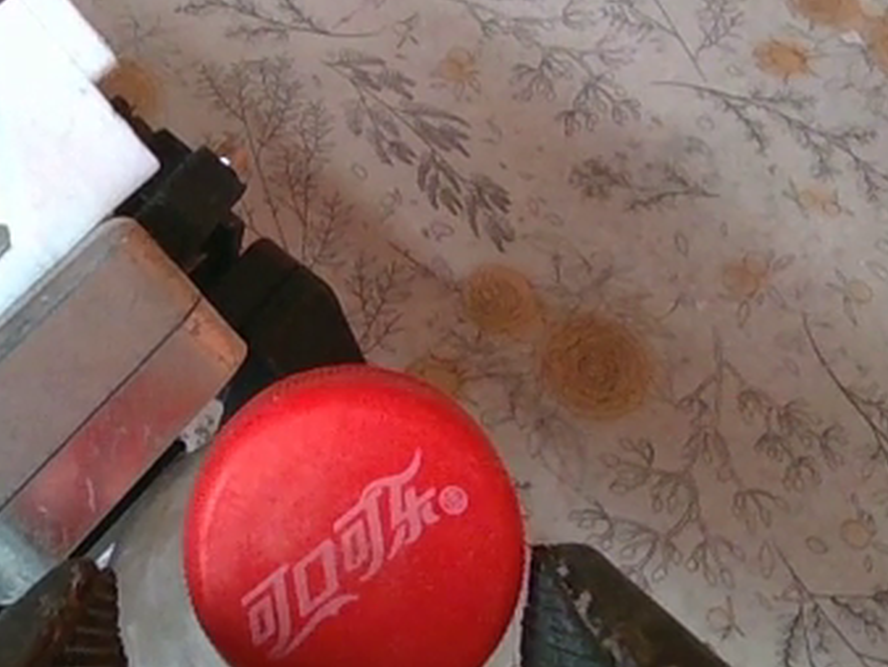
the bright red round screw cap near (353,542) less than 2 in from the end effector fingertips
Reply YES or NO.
YES
